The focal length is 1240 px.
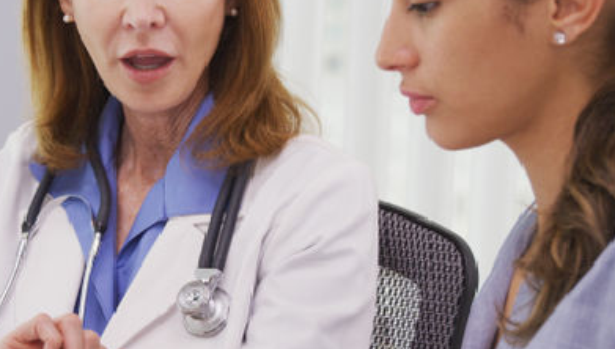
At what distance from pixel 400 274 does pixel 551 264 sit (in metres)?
0.43

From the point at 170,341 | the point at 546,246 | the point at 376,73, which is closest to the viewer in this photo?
the point at 546,246

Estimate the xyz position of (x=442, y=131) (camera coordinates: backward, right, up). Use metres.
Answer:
(-1.20, 0.13, 0.04)

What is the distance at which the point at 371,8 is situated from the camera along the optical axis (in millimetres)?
2791

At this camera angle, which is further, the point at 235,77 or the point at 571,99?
the point at 235,77

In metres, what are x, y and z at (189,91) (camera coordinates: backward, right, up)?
(-1.61, -0.15, 0.11)

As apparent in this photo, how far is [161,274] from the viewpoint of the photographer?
1.49m

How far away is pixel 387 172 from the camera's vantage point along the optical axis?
9.19 feet

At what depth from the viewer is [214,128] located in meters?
1.58

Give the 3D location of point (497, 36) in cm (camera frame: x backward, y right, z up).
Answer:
(-114, 17, 12)

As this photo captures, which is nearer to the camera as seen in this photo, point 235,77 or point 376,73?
point 235,77

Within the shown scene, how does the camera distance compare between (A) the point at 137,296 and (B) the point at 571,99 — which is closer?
(B) the point at 571,99

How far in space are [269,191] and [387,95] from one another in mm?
1299

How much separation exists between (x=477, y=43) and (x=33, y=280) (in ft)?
2.29

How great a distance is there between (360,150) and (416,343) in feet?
4.44

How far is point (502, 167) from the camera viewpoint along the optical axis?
2.76 metres

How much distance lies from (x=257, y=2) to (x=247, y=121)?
167mm

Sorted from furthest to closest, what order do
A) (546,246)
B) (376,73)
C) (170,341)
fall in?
(376,73) > (170,341) > (546,246)

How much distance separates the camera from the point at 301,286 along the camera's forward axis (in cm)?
142

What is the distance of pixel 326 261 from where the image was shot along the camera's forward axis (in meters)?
1.44

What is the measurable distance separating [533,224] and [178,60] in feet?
1.66

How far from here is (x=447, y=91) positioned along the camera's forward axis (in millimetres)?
1174

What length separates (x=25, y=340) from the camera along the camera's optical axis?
1.17m
